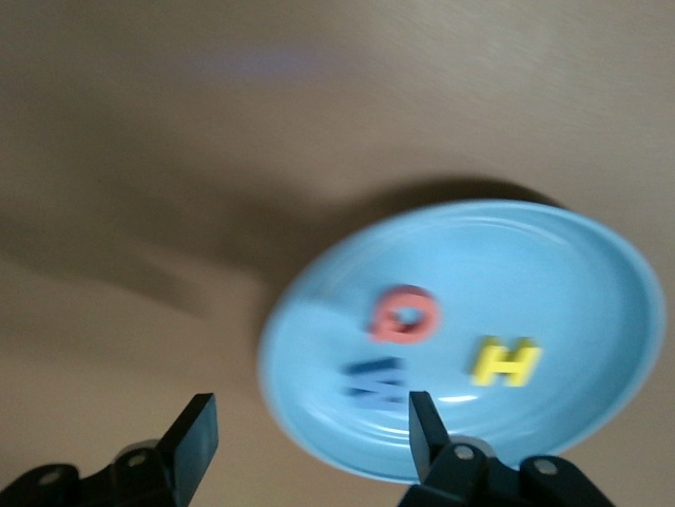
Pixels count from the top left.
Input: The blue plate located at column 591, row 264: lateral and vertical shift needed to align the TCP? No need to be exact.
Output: Right 5 in, up 2 in.
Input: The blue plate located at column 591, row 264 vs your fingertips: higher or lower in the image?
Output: Higher.
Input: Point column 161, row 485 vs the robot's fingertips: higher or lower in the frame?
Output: Lower.
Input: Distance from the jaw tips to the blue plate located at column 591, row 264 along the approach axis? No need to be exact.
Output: 1 in.
